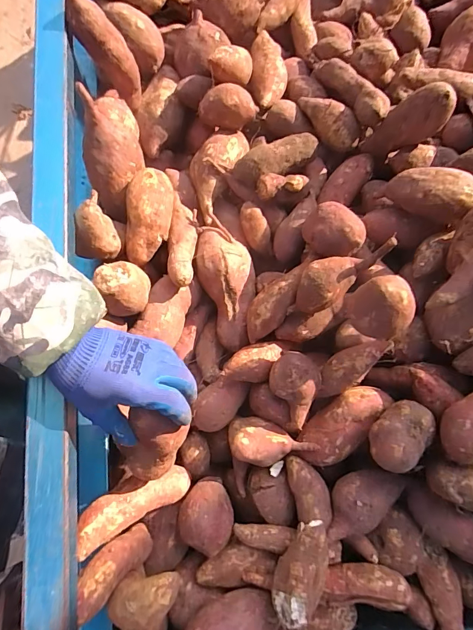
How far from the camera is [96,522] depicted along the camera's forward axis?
16.70 inches

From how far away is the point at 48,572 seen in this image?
325 millimetres

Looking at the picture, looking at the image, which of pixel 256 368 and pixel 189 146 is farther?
pixel 189 146

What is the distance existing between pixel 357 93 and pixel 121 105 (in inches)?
13.91

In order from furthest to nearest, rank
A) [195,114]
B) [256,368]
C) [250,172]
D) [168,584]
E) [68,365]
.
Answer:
[195,114] → [250,172] → [256,368] → [168,584] → [68,365]

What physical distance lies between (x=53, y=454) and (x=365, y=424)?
35.8 centimetres

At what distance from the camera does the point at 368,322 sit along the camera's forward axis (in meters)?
0.393

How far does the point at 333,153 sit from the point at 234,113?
164 millimetres

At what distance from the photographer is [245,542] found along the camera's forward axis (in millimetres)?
472

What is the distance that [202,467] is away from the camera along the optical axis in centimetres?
54.1

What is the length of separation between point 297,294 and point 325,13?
54.8 cm

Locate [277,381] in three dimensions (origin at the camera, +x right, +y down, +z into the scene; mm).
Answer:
(50, 84, 472)

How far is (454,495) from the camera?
40.5 cm

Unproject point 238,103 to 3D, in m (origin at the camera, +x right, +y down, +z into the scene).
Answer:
(0.002, -0.308, 0.578)

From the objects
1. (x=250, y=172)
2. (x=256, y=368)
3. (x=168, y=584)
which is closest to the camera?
(x=168, y=584)

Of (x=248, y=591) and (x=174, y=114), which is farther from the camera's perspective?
(x=174, y=114)

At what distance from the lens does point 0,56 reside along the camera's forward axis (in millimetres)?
1807

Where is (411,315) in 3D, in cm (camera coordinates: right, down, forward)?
(17.2, 0.1, 38.4)

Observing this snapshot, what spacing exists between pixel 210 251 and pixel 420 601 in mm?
531

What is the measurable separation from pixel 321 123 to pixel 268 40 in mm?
182

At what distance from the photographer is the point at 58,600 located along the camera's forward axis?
31.8cm

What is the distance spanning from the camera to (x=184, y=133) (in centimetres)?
65.1

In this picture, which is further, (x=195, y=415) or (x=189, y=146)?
(x=189, y=146)
